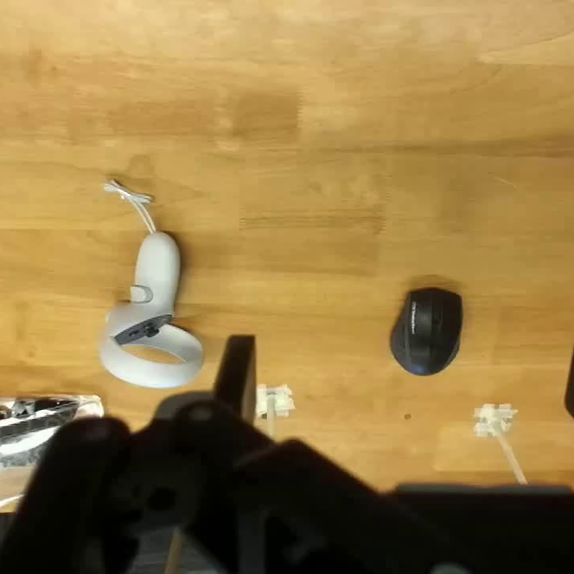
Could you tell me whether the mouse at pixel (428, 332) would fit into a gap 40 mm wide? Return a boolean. False
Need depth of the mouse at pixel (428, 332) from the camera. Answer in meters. 0.569 m.
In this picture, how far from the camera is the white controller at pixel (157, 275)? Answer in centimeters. 53.6 cm.
